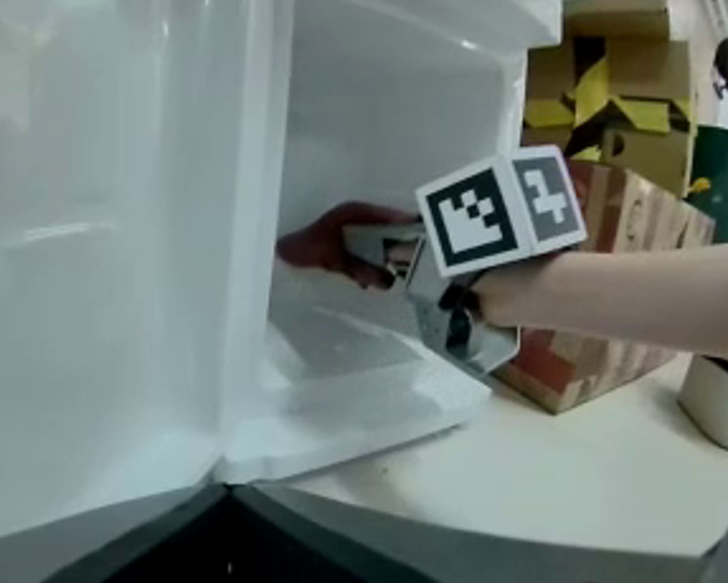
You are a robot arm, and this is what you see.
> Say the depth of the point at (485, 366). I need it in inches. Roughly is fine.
Depth: 12 in.
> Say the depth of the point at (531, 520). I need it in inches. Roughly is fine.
Around 13 in.
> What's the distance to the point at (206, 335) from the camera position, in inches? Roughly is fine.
8 in or so.
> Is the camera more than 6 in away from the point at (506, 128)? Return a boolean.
true
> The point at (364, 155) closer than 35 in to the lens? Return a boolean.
true
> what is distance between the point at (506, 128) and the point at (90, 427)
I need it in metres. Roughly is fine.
Somewhere around 0.41 m.
